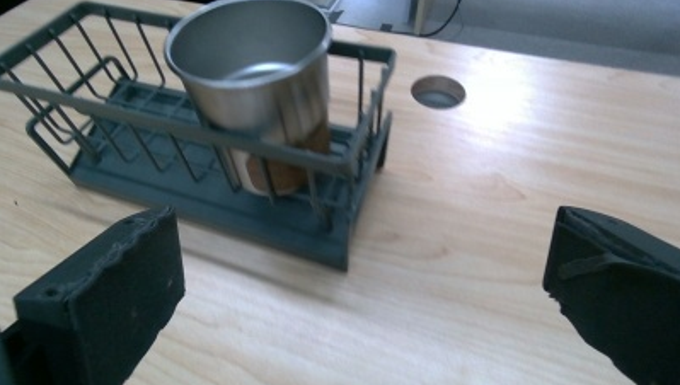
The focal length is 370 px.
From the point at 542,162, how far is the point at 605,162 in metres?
0.05

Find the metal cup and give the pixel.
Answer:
[253, 84]

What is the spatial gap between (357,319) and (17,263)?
23.7 centimetres

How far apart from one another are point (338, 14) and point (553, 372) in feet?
5.80

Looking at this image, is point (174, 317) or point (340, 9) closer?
point (174, 317)

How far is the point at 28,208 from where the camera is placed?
278mm

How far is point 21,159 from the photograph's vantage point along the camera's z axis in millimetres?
309

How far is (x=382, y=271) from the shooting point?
240 mm

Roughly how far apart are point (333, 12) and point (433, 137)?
163.7cm

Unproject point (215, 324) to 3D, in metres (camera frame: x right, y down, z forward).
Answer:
(-0.075, 0.080, 0.222)

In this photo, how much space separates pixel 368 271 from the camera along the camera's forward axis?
24.0 cm

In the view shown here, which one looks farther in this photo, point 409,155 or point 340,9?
point 340,9

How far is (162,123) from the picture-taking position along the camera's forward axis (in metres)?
0.19

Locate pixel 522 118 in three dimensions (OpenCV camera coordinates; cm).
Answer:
(15.7, -6.4, 32.1)

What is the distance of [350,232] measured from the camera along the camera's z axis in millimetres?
233

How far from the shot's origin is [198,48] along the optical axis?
189mm

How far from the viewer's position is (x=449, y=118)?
1.062 feet

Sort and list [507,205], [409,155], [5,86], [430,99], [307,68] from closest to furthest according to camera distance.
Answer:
1. [307,68]
2. [5,86]
3. [507,205]
4. [409,155]
5. [430,99]

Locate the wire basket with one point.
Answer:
[91, 84]
